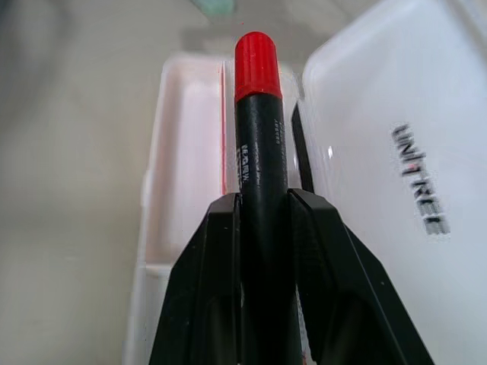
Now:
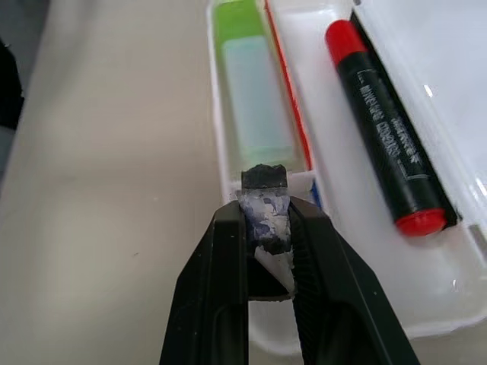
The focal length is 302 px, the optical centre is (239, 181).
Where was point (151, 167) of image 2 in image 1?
[86, 215]
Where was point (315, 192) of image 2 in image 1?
hidden
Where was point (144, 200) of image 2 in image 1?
[71, 250]
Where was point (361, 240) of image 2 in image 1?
hidden
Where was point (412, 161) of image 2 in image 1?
hidden
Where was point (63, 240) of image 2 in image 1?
out of view
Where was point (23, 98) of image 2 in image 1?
out of view
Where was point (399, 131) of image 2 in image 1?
hidden
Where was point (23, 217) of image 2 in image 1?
out of view
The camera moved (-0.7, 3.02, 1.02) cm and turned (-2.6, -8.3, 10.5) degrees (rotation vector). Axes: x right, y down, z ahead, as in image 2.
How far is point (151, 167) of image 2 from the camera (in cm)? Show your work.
In image 1: (86, 215)
Lens distortion: small
Without the rotation = (86, 215) rotated by (2.6, 8.3, -10.5) degrees = (145, 221)
Disparity in y = 221 - 167 = 54 px
Pixels from centre = 221 - 181 = 40 px
Depth = (focal length · move down - pixels from centre · move ahead) / disparity = (302 · 3.02 - 40 · 1.02) / 54 = (912.04 - 40.8) / 54 = 871.24 / 54 = 16.1 cm
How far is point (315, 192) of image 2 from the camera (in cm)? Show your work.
In image 1: hidden, so can't triangulate
Depth by eye ≈ 13.3 cm
